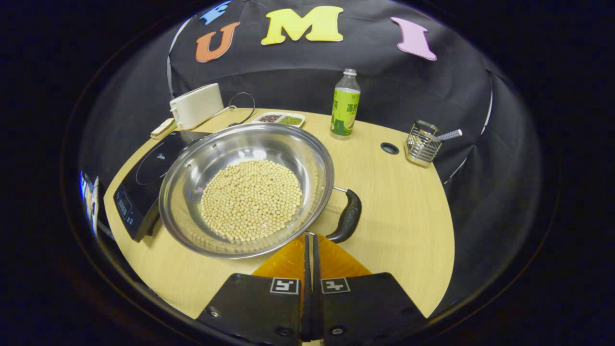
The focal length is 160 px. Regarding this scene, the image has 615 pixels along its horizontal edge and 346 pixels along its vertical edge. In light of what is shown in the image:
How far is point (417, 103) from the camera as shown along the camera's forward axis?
468 millimetres

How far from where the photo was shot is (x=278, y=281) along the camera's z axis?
6.5 centimetres

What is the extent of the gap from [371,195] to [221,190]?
27.0 centimetres

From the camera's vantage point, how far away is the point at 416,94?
0.44 m

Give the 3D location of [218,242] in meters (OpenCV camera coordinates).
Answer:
(-0.120, 0.099, 0.162)

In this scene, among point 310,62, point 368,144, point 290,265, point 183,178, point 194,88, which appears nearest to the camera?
point 290,265

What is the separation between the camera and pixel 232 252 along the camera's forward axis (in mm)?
132

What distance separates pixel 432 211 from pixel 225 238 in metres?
0.37

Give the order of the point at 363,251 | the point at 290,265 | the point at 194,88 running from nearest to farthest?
the point at 290,265 → the point at 363,251 → the point at 194,88

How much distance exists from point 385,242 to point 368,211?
0.225 ft

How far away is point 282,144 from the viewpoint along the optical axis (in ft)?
0.89

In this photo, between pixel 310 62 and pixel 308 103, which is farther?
pixel 308 103

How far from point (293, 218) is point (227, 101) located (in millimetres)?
801

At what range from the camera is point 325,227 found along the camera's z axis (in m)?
0.22

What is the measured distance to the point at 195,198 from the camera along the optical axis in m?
0.21

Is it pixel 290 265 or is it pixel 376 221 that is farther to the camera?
pixel 376 221

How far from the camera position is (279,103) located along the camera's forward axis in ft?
2.06

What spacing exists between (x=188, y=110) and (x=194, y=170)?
0.37m

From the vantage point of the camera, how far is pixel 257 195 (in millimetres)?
237

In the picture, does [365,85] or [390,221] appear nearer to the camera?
[390,221]

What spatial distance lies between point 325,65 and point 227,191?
61.6 cm

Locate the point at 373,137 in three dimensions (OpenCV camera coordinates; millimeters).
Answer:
(193, -134, 419)

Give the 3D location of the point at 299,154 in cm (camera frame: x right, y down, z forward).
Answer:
(-1.6, -4.3, 26.0)
